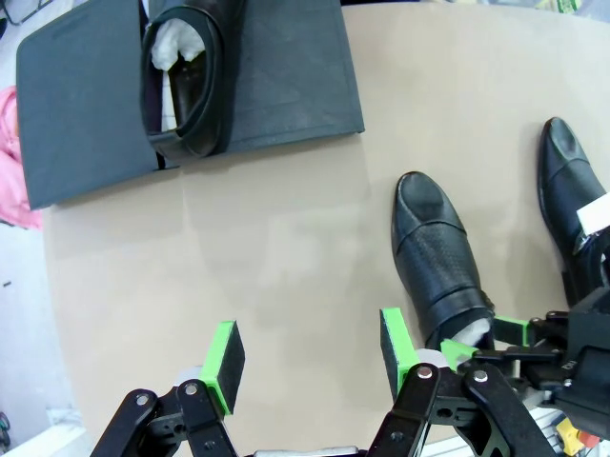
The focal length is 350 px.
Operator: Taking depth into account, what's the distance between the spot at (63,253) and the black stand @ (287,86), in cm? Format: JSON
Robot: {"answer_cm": 38.1}
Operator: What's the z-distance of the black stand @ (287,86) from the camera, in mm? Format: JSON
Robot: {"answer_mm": 330}
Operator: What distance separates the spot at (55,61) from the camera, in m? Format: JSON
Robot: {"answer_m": 0.318}
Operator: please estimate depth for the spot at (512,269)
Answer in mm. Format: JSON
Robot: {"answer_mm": 380}
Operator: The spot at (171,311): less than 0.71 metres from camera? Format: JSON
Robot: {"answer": true}
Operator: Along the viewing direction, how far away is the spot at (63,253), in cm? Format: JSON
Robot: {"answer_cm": 40.9}
